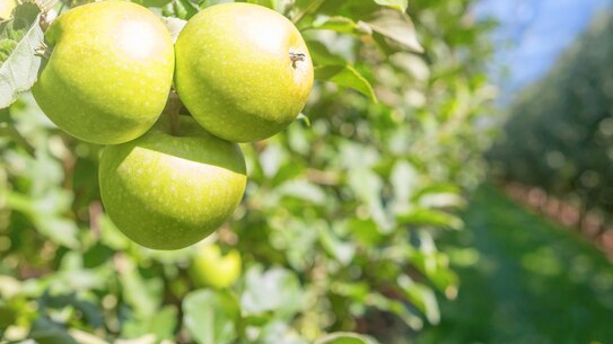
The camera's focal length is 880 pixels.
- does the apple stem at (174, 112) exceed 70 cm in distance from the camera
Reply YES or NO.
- NO
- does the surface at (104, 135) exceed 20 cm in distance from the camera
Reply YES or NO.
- YES
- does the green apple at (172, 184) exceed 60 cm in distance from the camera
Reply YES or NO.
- NO
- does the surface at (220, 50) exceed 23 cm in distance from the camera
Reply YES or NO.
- YES
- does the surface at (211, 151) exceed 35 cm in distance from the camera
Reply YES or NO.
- YES
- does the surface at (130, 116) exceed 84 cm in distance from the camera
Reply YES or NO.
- NO
